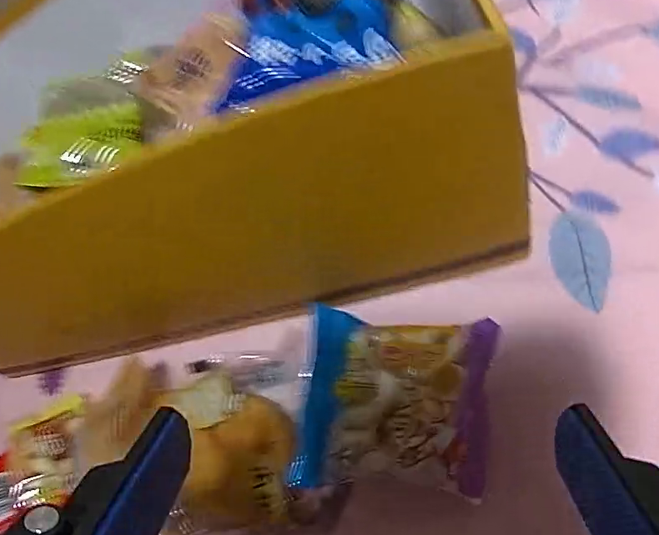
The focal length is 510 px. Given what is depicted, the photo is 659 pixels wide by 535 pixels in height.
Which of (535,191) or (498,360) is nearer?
(498,360)

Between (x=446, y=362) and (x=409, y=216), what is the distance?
0.185 ft

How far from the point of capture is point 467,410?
17.0cm

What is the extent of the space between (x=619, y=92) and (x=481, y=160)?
0.455 feet

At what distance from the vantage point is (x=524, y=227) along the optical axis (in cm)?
17.8

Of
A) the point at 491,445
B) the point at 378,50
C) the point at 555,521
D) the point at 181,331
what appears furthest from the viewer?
the point at 181,331

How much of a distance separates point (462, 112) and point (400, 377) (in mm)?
99

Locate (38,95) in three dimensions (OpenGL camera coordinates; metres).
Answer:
(-0.243, 0.141, -0.358)

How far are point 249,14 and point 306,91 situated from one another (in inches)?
5.94

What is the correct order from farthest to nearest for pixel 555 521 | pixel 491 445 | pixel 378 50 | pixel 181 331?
1. pixel 181 331
2. pixel 378 50
3. pixel 491 445
4. pixel 555 521

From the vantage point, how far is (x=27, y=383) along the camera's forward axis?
0.282 m

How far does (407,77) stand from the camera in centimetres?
10.7

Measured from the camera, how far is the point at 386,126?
0.121 m

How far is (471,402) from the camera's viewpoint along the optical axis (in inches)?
6.80

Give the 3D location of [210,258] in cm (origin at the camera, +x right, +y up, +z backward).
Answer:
(-4.0, 0.3, -17.1)

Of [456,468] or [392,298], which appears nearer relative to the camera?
[456,468]

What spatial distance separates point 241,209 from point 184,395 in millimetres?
93

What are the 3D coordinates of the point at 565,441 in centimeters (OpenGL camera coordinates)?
(5.2, -3.9, -10.0)

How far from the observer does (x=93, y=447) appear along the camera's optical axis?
0.198 m

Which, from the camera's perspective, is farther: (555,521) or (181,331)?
(181,331)

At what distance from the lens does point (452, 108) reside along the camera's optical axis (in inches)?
4.61

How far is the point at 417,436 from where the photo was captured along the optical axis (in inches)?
6.57

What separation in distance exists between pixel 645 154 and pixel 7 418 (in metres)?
0.391
